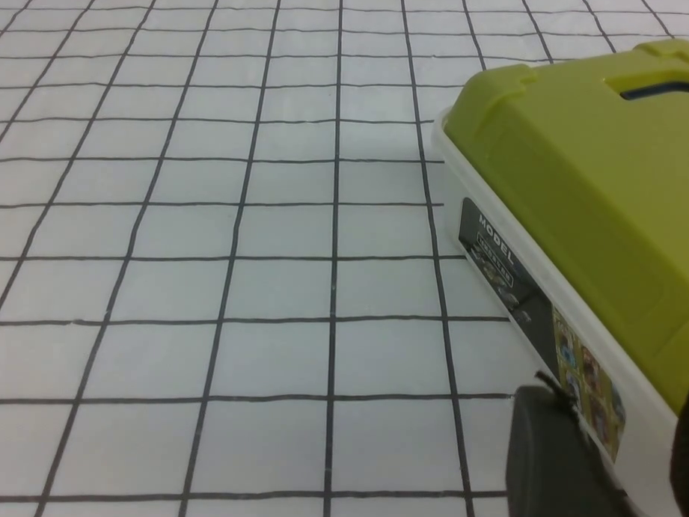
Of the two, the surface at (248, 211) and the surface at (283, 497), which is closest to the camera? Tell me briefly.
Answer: I'd say the surface at (283, 497).
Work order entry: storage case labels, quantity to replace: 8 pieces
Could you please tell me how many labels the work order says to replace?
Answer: 8 pieces
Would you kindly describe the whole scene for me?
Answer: A pale surface marked with a grid of dark lines fills most of the view. A green and white box with printed labels on its side sits at the right, and part of a black gripper shows at the lower right.
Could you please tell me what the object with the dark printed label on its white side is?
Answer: It looks like a plastic box or case with a green top and a white lower part.
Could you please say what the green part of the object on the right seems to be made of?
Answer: It seems to be hard plastic.
